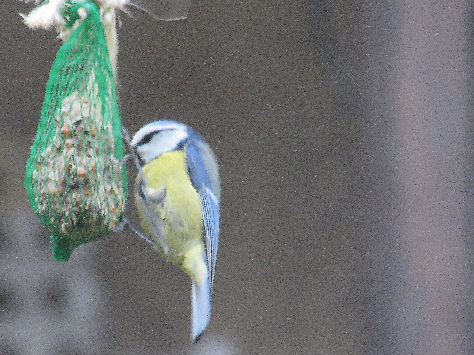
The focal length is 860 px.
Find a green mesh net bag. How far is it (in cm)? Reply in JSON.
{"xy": [79, 142], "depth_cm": 41.6}
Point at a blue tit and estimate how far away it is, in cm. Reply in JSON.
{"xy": [180, 205], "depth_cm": 45.6}
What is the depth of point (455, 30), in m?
0.616
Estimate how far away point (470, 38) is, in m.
0.621
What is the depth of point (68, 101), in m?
0.424
